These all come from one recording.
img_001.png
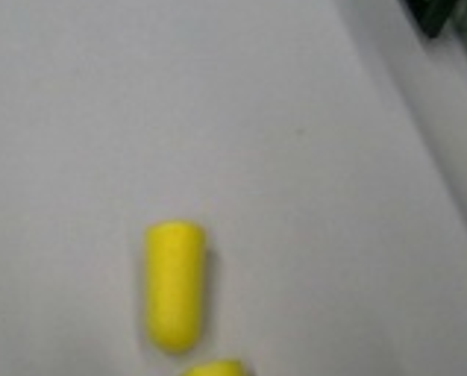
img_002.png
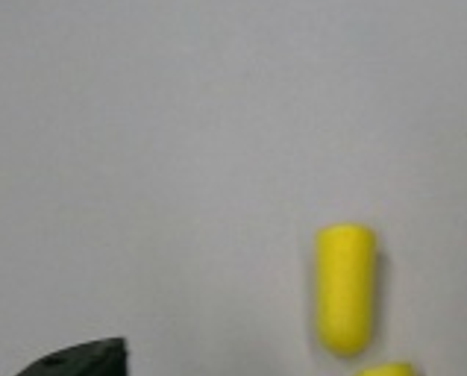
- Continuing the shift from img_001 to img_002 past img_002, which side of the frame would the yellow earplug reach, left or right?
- Right
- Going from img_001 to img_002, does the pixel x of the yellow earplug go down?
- No
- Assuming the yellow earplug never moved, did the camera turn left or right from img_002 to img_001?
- Right
